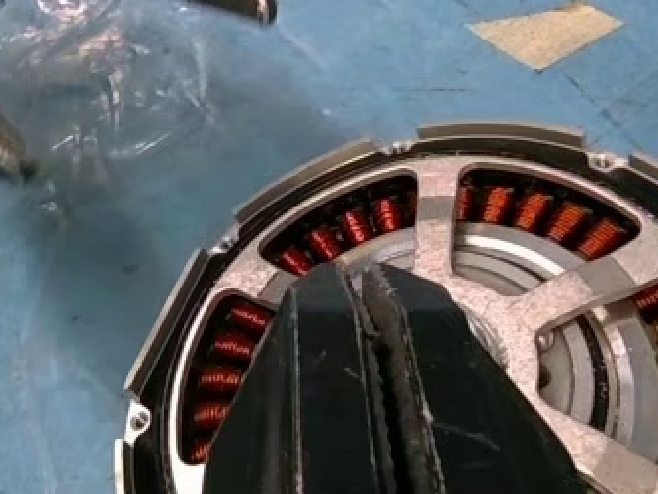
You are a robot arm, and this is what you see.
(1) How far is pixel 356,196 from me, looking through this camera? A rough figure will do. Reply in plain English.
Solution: Pixel 356,196 lies at roughly 13cm from the camera.
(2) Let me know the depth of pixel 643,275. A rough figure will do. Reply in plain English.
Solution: From the lens, pixel 643,275 is about 11cm away.
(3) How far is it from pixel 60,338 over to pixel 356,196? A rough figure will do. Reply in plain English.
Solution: The distance from pixel 60,338 to pixel 356,196 is 9cm.
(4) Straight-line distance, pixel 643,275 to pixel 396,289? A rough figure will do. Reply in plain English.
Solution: The distance separating pixel 643,275 and pixel 396,289 is roughly 4cm.
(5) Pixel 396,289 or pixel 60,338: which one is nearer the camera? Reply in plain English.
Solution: Between pixel 396,289 and pixel 60,338, the one that comes first in depth is pixel 396,289.
